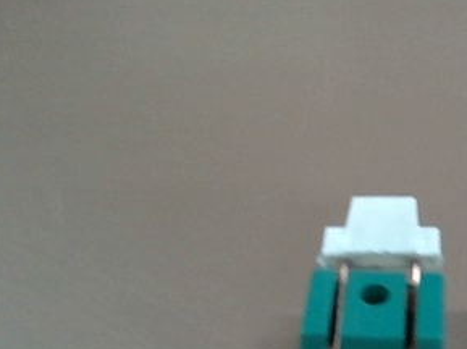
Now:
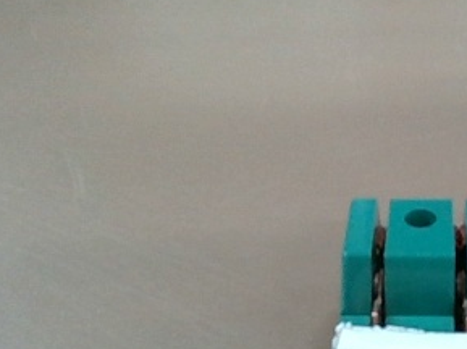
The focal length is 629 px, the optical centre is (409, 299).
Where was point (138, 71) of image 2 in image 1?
[116, 76]
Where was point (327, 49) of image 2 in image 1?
[306, 56]
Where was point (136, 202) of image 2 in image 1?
[113, 230]
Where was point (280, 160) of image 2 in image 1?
[254, 187]
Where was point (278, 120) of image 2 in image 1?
[254, 139]
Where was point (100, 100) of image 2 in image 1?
[79, 110]
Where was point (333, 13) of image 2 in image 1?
[314, 13]
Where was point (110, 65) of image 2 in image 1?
[89, 68]
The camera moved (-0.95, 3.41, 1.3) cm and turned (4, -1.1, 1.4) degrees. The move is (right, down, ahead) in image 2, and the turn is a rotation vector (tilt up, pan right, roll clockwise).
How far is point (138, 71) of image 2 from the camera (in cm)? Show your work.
In image 1: (116, 76)
Lens distortion: small
Without the rotation = (116, 76) rotated by (-4, 1.1, -1.4) degrees = (132, 133)
Shift in y = 133 − 71 = 62 px
Pixels from centre = 133 − 299 = -166 px
Depth = (focal length × move down − pixels from centre × move ahead) ÷ shift = (629 × 3.41 − (-166) × 1.3) ÷ 62 = (2144.89 − (-215.8)) ÷ 62 = 2360.69 ÷ 62 = 38.1 cm
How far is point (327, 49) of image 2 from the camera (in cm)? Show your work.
In image 1: (306, 56)
Lens distortion: small
Without the rotation = (306, 56) rotated by (-4, 1.1, -1.4) degrees = (315, 108)
Shift in y = 108 − 49 = 59 px
Pixels from centre = 108 − 299 = -191 px
Depth = (focal length × move down − pixels from centre × move ahead) ÷ shift = (629 × 3.41 − (-191) × 1.3) ÷ 59 = (2144.89 − (-248.3)) ÷ 59 = 2393.19 ÷ 59 = 40.6 cm
